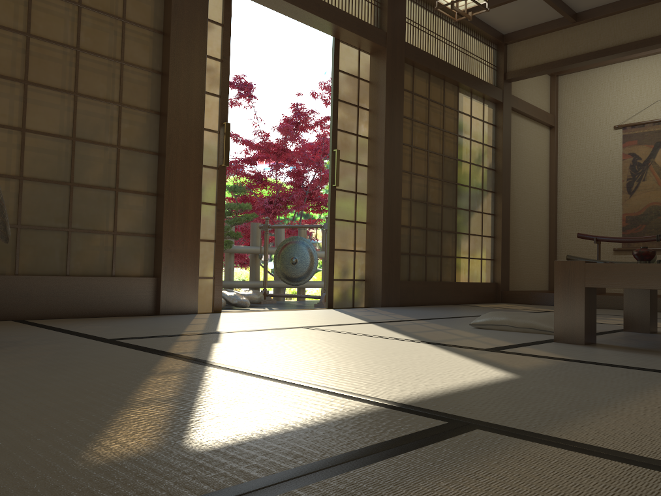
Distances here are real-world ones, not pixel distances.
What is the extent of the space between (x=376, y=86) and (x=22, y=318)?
3.37m

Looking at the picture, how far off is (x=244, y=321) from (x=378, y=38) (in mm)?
2938

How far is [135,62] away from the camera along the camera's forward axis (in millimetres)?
3435

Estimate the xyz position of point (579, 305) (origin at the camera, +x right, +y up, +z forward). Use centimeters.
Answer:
(104, -24, 241)

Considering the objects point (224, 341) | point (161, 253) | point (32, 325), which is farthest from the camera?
point (161, 253)

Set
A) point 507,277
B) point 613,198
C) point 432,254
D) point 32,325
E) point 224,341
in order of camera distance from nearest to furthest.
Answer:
point 224,341, point 32,325, point 432,254, point 507,277, point 613,198

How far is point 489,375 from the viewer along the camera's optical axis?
1591mm

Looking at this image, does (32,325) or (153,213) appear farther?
(153,213)

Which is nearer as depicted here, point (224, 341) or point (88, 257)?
point (224, 341)

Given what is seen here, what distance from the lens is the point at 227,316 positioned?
3.41 metres

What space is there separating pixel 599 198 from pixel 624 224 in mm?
446

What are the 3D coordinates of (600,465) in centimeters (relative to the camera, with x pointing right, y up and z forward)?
(39, -32, 84)

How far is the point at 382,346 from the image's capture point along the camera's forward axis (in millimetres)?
2169

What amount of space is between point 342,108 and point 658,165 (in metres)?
4.03

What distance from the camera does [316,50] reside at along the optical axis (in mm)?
11894

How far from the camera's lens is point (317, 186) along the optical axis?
28.9ft

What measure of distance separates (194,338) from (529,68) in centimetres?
533

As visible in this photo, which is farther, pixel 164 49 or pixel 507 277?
pixel 507 277

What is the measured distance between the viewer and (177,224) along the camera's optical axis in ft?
11.5

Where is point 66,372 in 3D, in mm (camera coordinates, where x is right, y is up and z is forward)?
(-669, -317, 1467)

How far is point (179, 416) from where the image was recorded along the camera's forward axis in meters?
1.06

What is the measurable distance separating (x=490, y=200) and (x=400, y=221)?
1.76m

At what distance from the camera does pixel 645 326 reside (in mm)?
3028
